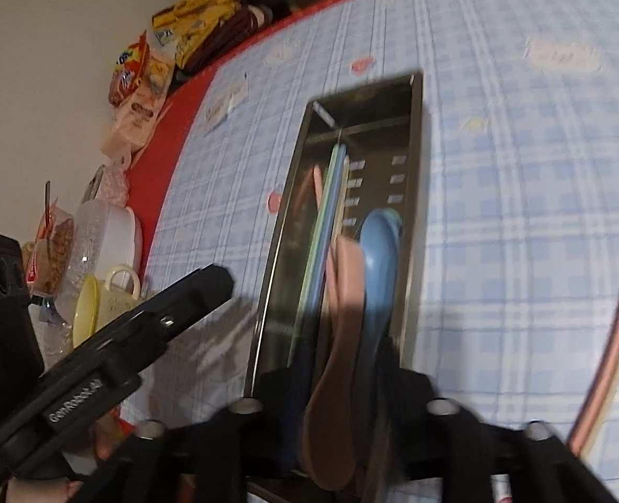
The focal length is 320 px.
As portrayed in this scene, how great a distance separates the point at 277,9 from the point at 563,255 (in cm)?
99.5

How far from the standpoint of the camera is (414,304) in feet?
0.53

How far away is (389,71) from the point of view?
0.26 m

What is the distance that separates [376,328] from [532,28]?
285mm

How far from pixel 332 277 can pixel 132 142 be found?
626 millimetres

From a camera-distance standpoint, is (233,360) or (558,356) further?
(233,360)

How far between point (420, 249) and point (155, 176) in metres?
0.49

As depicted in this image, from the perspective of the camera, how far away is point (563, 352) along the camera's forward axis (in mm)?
121

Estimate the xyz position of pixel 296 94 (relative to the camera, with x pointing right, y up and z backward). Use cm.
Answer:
(-1.7, 17.4, -32.9)

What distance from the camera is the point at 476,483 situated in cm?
4.8

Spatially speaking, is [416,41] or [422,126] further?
[416,41]

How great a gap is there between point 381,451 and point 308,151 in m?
0.20

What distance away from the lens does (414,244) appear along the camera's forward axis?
15.2 centimetres

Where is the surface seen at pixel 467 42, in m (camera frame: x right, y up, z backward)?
(0.133, 0.187, -0.216)

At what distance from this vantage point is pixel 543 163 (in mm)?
155

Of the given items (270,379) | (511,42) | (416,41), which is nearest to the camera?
(270,379)

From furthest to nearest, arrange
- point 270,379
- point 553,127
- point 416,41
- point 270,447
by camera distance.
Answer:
point 416,41
point 553,127
point 270,379
point 270,447

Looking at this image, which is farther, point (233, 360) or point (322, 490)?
point (233, 360)

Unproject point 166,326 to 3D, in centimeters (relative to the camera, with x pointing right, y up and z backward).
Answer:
(-6.1, -3.0, -12.4)

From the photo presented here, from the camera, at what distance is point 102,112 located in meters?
0.64

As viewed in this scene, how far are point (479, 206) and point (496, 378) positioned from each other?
0.10 meters

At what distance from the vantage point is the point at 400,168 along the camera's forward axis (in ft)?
0.71

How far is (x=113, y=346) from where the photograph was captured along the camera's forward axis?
95 mm
